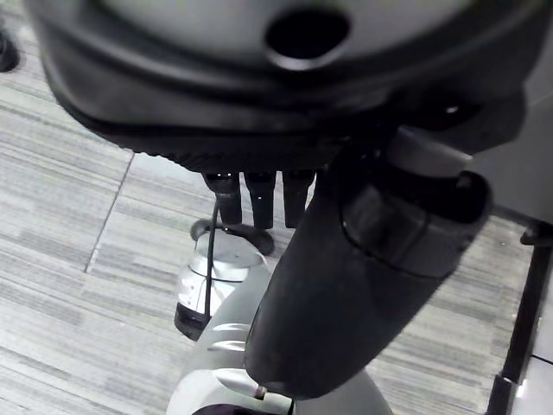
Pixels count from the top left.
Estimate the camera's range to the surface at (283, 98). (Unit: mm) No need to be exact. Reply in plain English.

It's about 52 millimetres away.

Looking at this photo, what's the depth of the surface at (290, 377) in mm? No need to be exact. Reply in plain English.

Its depth is about 79 millimetres.

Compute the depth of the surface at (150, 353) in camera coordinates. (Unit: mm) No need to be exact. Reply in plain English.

Maybe 613 millimetres.

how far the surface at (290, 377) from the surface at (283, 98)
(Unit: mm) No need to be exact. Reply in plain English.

It's about 77 millimetres.

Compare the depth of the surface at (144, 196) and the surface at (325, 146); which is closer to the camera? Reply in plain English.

The surface at (325, 146) is the nearer one.

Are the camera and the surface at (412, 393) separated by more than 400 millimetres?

yes

